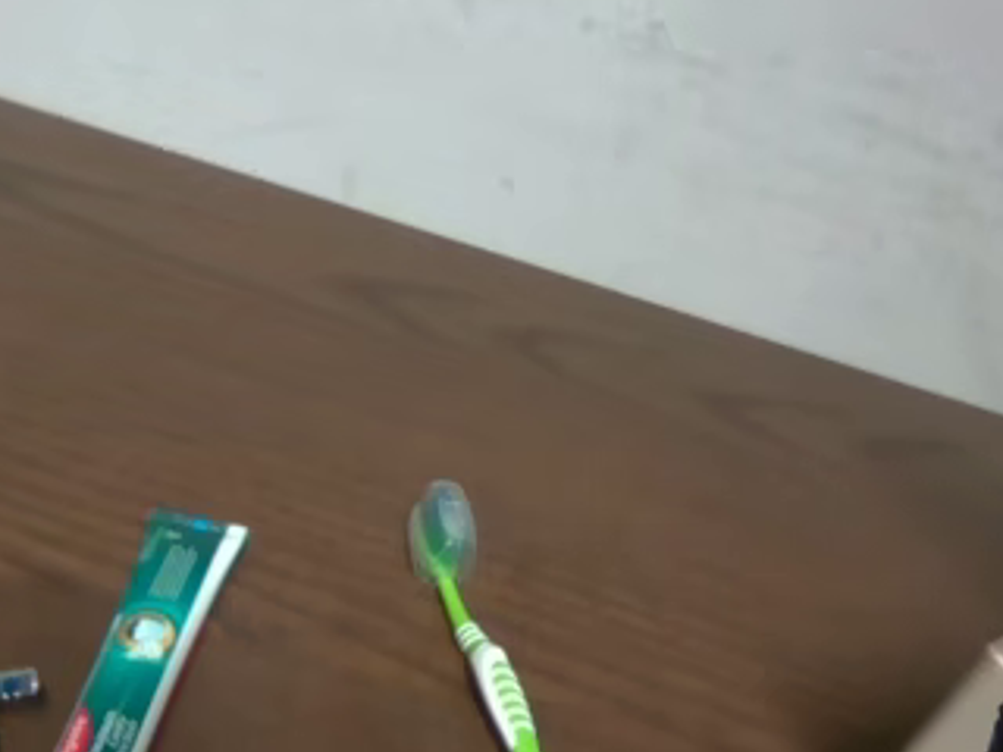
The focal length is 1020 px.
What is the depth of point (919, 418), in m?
0.609
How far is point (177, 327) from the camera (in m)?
0.450
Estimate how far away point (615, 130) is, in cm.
57.9
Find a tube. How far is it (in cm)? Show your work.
Position in the image: (145, 631)
Edge pixels: (81, 698), (152, 730)
Size in pixels = sqrt((152 - 81)^2 + (730 - 698)^2) = 78 px
True size ≈ 2.0 cm
Depth = focal length * true size / size in pixels = 1020 * 2.0 / 78 = 26.2 cm
